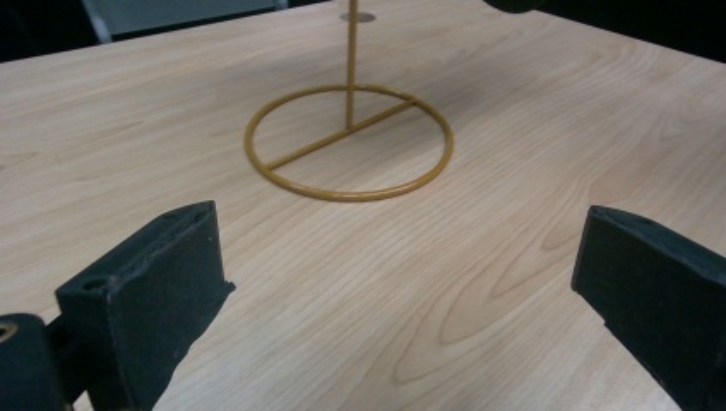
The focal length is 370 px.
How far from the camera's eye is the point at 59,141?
28.1 cm

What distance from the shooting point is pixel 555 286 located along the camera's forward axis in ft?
0.635

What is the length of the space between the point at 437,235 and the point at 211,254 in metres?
0.157

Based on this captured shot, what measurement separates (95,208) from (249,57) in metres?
0.244

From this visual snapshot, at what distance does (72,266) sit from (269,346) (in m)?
0.121

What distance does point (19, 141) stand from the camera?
279mm

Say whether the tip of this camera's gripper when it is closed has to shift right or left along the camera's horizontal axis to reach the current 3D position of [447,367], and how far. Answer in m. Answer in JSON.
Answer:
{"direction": "right", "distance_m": 0.027}

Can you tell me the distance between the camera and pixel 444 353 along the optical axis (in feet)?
0.544

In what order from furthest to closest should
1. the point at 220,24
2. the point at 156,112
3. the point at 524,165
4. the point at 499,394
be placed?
the point at 220,24 > the point at 156,112 > the point at 524,165 > the point at 499,394

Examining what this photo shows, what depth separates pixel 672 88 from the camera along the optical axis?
37.9cm

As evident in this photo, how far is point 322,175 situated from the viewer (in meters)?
0.257

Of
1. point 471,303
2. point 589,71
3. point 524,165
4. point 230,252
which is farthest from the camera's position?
point 589,71

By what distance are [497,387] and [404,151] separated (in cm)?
17.3

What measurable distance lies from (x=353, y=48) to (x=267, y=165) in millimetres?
97

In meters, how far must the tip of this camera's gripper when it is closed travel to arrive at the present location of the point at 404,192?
0.133

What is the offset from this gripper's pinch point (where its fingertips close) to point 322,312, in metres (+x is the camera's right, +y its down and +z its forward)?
(-0.029, 0.044, 0.066)

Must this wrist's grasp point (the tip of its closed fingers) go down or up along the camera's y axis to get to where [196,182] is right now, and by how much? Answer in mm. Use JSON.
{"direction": "up", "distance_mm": 23}

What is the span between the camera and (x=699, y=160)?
0.932 ft

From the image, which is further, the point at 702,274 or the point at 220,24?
the point at 220,24

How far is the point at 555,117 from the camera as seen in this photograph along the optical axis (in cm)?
32.7

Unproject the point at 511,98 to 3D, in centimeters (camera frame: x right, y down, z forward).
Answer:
(14.0, -10.2, 35.0)

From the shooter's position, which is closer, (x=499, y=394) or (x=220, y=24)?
(x=499, y=394)

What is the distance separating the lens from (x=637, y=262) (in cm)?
7.2

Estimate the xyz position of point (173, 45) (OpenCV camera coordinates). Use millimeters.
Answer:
(-218, -185, 425)

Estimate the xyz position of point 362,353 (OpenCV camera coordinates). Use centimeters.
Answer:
(0.0, 6.6, 16.5)

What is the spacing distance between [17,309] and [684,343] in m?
0.250
